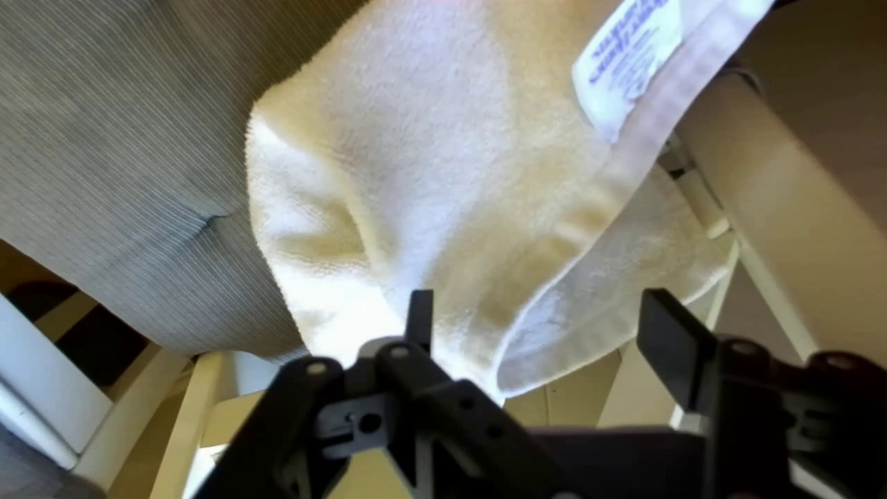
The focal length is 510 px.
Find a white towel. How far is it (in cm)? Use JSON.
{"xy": [429, 152], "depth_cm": 18.0}
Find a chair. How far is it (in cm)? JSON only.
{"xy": [790, 208], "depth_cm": 16.3}
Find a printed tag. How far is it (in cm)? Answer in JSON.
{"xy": [630, 63], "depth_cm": 16.3}
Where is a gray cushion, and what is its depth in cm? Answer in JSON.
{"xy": [139, 139], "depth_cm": 25.0}
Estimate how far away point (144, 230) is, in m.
0.28
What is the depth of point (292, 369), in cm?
11.3
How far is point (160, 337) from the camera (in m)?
0.33
